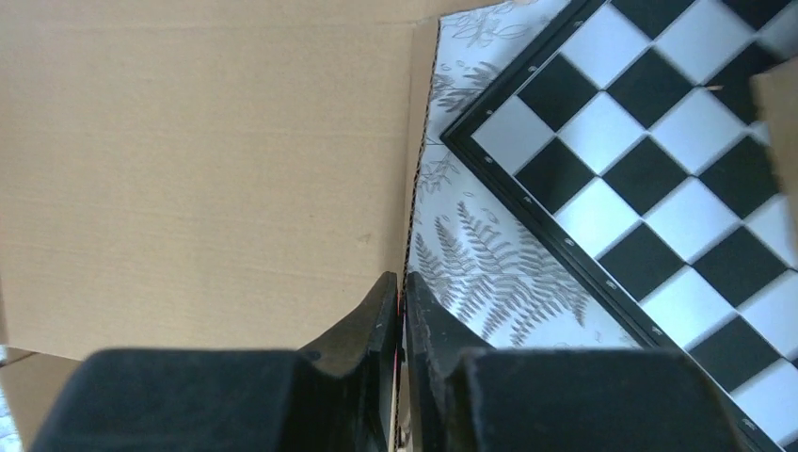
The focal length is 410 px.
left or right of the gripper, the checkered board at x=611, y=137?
Right.
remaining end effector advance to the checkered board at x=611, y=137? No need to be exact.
~113 millimetres.
